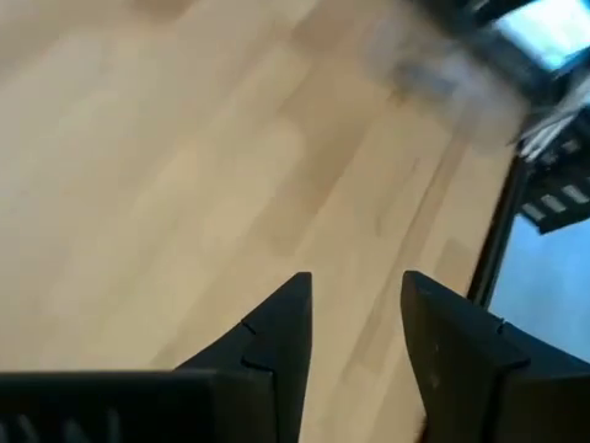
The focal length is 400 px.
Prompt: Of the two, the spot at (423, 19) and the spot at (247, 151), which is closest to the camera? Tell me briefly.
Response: Pretty sure it's the spot at (247, 151).

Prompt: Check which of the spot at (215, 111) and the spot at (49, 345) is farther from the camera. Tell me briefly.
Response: That's the spot at (215, 111).

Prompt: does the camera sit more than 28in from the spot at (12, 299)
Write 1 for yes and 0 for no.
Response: 0

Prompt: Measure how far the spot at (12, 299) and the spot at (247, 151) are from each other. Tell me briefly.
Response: Roughly 8.8in.

